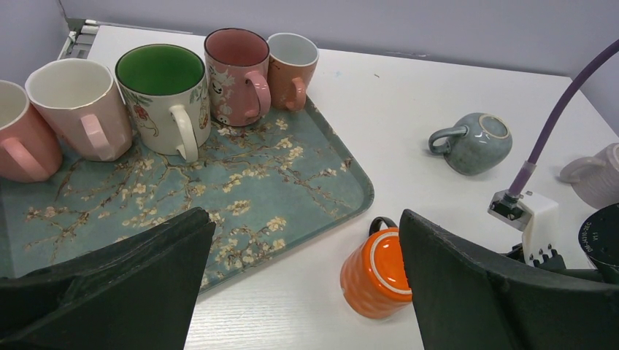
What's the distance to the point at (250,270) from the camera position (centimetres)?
About 38.7cm

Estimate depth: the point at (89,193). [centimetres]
About 39.2cm

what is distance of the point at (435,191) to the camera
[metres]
About 0.517m

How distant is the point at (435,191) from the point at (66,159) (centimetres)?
About 53.5cm

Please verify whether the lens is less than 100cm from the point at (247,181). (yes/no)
Yes

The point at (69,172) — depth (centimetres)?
About 40.1cm

